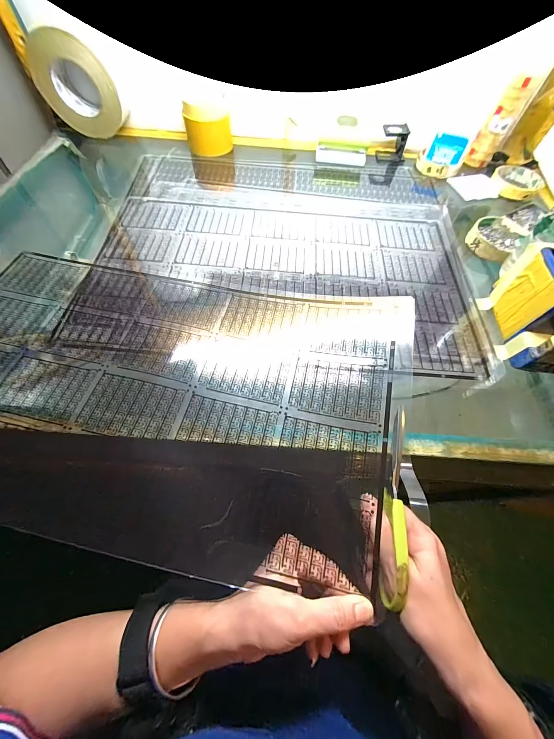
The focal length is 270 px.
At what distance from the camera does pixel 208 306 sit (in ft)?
1.124

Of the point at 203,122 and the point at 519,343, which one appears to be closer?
the point at 519,343

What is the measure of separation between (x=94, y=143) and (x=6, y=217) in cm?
26.0

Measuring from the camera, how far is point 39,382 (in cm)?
28.9

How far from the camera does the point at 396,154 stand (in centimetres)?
56.1

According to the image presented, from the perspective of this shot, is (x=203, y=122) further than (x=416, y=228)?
Yes

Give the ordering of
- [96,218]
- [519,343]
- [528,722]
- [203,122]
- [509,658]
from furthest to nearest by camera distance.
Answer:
[509,658] → [96,218] → [203,122] → [519,343] → [528,722]

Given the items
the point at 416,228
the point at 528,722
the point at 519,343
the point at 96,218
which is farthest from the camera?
the point at 96,218

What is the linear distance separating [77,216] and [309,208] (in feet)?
2.004

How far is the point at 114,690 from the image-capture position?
0.203 meters

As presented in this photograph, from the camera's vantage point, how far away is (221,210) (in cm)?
45.0

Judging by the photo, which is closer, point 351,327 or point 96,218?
point 351,327

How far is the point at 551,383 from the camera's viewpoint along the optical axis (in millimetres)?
498

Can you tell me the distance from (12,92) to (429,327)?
102.3 centimetres

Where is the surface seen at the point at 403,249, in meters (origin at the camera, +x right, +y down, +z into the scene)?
(0.197, -0.188, 0.420)

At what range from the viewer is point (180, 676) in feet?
0.688

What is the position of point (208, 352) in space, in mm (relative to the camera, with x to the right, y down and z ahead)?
(-79, -20, 311)

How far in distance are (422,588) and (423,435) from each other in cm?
13.3

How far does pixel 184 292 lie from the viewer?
1.165 ft

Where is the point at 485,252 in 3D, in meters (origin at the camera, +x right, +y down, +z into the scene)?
(0.320, -0.180, 0.413)

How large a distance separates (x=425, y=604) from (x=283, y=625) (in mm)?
107

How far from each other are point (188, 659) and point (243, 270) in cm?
40.3

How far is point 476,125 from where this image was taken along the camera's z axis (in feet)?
1.712
